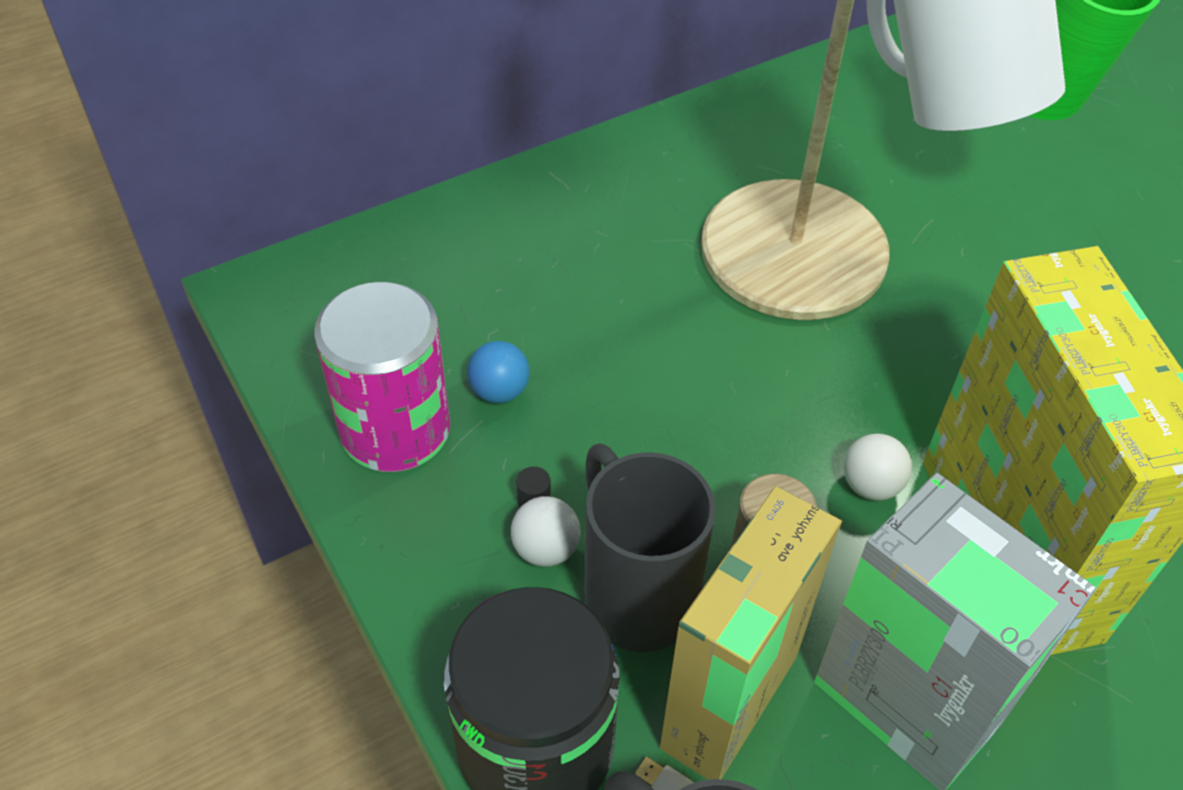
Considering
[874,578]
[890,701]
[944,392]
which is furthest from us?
[944,392]

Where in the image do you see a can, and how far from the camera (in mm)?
(384, 375), 715 mm

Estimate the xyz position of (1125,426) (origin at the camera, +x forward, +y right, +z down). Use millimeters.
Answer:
(589, 260, 16)

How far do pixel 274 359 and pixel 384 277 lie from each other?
0.347 ft

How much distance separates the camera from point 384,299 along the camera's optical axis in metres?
0.744

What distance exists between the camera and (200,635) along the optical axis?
1.419 meters

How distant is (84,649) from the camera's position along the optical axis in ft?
4.610

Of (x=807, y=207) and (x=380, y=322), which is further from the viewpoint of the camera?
(x=807, y=207)

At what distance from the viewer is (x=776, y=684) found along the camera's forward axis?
69.3cm

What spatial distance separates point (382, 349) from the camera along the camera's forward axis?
0.719 m

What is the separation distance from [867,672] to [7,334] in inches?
56.82

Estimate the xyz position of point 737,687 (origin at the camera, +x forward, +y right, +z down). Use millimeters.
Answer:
(575, 69, 139)

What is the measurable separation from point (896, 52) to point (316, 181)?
0.594 m

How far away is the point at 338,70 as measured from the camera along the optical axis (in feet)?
3.375

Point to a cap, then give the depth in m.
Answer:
(532,485), 0.764 m

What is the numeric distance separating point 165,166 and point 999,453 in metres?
0.701

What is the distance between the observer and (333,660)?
140.1cm

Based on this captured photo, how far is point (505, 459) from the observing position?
2.643 ft

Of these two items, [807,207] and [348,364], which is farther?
[807,207]
